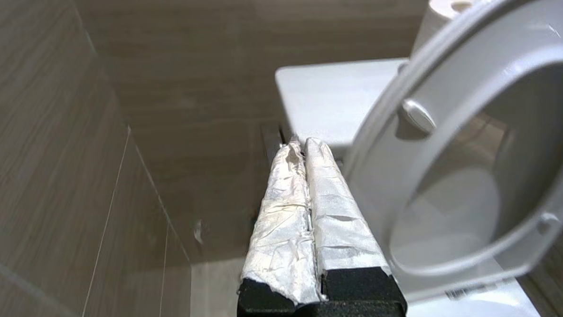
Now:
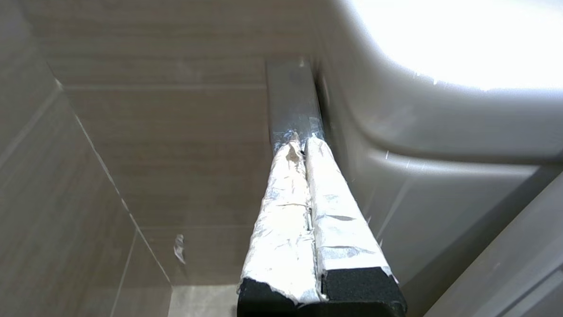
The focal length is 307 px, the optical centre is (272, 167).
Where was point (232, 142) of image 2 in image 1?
[233, 154]
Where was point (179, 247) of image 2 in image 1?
[198, 230]
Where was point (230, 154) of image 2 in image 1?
[232, 161]
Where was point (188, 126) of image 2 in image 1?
[205, 147]
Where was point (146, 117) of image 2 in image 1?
[179, 144]
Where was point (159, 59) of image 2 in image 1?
[189, 111]
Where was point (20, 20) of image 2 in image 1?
[114, 100]
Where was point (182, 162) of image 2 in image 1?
[200, 170]
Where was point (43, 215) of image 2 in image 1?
[132, 208]
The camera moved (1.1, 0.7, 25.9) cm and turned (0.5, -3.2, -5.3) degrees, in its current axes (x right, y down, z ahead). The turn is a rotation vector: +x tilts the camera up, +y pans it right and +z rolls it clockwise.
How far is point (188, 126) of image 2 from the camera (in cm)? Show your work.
In image 1: (205, 147)
Lens distortion: small
With the camera's turn undone = (205, 147) rotated by (-0.5, 3.2, 5.3) degrees = (225, 145)
Parallax in x = 225 - 188 = 37 px
Pixels from centre = 225 - 272 = -47 px
Depth = (focal length · move right - pixels from centre · move ahead) / parallax = (307 · 1.1 - (-47) · 25.9) / 37 = (337.7 - (-1217.3)) / 37 = 1555 / 37 = 42.0 cm
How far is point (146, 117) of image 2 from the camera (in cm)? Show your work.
In image 1: (179, 144)
Lens distortion: small
With the camera's turn undone = (179, 144) rotated by (-0.5, 3.2, 5.3) degrees = (200, 139)
Parallax in x = 200 - 146 = 54 px
Pixels from centre = 200 - 272 = -72 px
Depth = (focal length · move right - pixels from centre · move ahead) / parallax = (307 · 1.1 - (-72) · 25.9) / 54 = (337.7 - (-1864.8)) / 54 = 2202.5 / 54 = 40.8 cm
